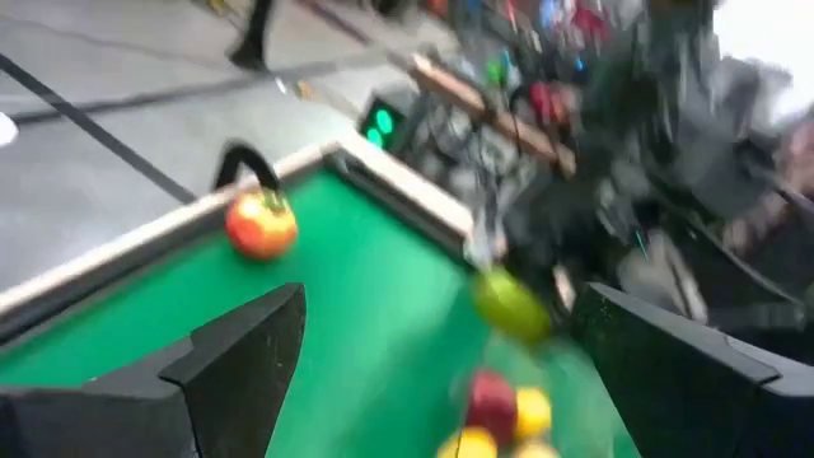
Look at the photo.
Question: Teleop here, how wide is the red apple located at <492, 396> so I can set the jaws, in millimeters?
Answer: ~51 mm

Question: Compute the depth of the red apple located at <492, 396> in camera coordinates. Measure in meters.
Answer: ~0.429 m

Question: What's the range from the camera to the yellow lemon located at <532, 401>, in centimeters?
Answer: ~47.8 cm

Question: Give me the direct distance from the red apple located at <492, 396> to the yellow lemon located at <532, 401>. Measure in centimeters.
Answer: ~7.9 cm

